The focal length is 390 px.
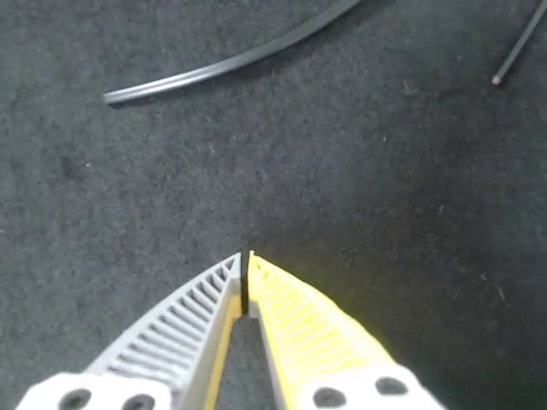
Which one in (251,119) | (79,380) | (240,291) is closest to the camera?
(79,380)

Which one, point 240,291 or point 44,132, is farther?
point 44,132

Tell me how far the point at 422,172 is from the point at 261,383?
3.54 inches

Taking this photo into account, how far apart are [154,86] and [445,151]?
106mm

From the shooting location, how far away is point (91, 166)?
5.59 inches

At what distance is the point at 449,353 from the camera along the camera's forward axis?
0.13 metres

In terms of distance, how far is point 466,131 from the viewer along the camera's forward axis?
13.4 cm

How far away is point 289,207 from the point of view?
13.6cm

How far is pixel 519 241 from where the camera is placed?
129 mm

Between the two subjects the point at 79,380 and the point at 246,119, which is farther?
the point at 246,119

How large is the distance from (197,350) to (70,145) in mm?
96

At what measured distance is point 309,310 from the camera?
0.323 feet

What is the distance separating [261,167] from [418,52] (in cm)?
6.8

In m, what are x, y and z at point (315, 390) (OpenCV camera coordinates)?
(0.009, 0.035, 0.072)

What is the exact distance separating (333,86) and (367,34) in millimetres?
22

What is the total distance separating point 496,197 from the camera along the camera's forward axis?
131mm

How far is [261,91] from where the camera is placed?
0.14 m

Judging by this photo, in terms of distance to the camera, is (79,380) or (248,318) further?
(248,318)

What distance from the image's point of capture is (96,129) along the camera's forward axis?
0.469 ft

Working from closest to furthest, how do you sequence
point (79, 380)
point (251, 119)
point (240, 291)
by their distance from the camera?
point (79, 380) → point (240, 291) → point (251, 119)

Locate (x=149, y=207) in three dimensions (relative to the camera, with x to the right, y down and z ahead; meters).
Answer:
(-0.041, 0.003, 0.139)

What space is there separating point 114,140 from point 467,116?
0.12 metres

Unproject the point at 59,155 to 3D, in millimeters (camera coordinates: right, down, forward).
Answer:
(-75, -16, 143)
